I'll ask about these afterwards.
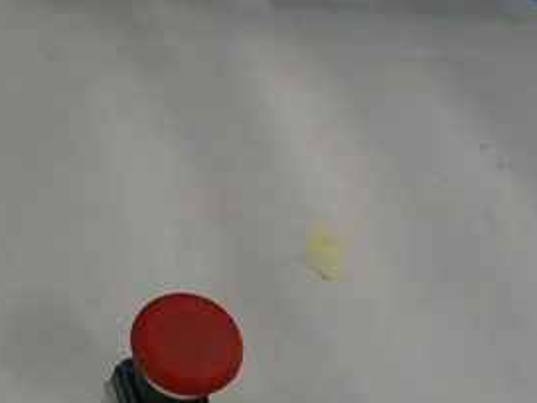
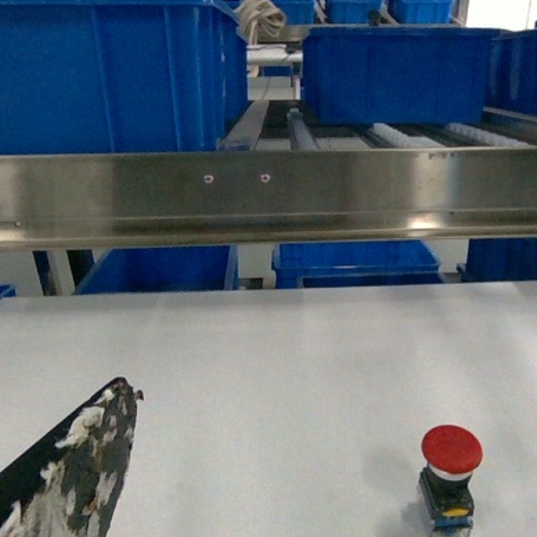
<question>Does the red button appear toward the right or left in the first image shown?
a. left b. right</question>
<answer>a</answer>
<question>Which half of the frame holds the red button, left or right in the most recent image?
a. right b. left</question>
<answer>a</answer>
